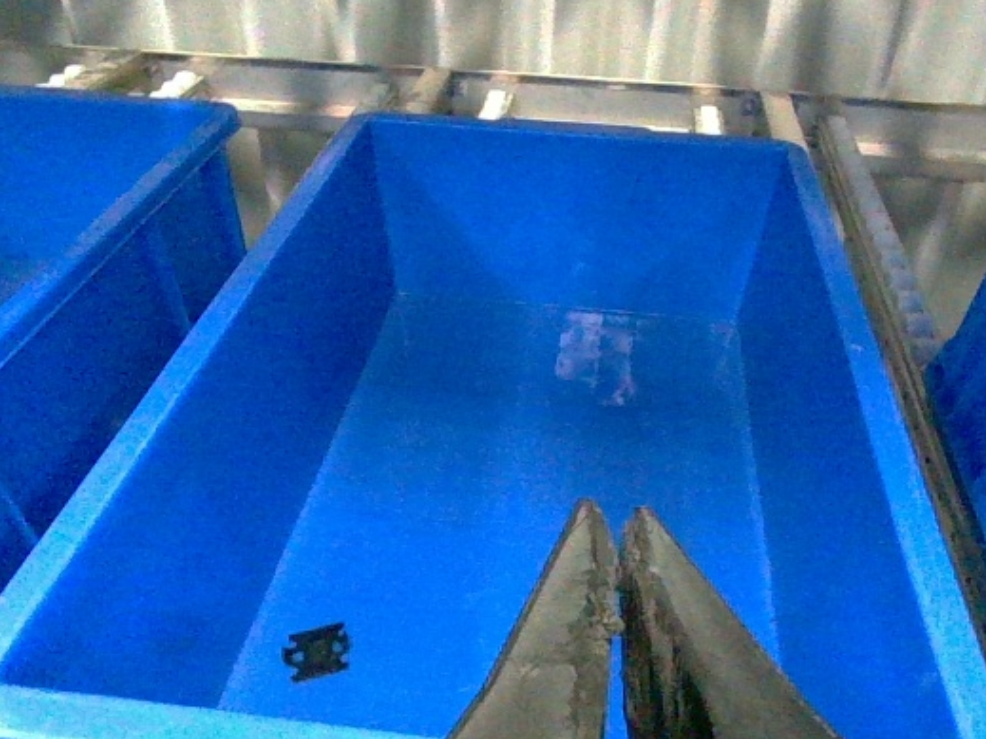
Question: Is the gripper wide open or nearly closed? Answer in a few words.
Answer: Nearly closed

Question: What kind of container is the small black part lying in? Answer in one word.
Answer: Bin

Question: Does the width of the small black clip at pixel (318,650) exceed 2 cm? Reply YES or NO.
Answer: YES

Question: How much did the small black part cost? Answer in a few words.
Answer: Can't tell from the photo

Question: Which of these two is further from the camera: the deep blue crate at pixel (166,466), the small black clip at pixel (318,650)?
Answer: the small black clip

